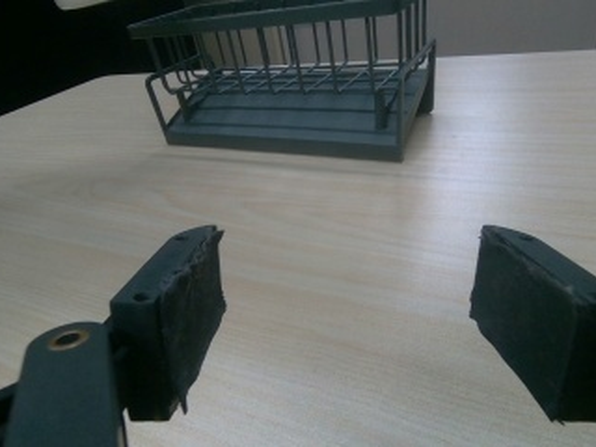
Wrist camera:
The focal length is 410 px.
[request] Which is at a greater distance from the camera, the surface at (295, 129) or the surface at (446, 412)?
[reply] surface at (295, 129)
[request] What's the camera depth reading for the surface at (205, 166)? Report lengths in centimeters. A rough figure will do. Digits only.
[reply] 34
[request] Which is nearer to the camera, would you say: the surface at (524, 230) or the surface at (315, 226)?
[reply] surface at (524, 230)
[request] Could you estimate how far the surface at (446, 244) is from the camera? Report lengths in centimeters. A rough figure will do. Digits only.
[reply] 21
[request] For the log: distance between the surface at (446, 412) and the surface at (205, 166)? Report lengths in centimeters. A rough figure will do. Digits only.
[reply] 26
